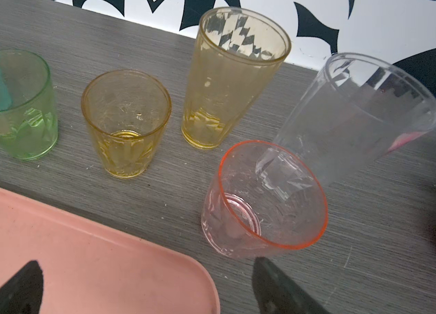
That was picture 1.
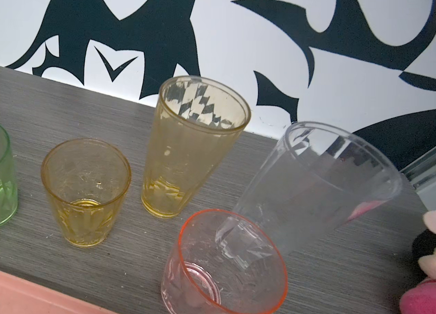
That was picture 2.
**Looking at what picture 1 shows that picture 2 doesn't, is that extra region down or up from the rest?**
down

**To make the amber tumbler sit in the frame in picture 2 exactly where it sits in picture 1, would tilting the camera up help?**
no

